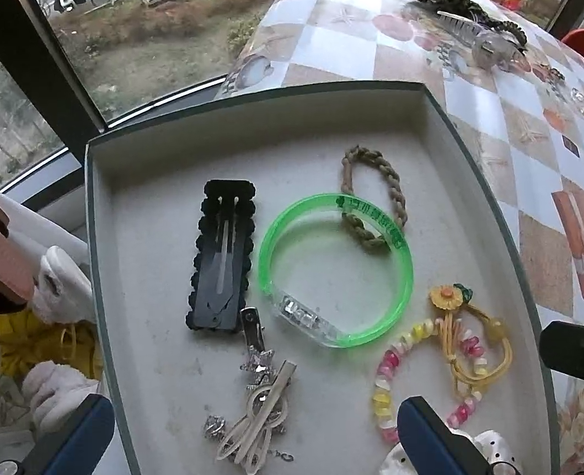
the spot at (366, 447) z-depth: 143 millimeters
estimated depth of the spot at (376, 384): 153 millimeters
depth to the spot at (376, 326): 162 millimeters
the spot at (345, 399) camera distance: 152 millimeters
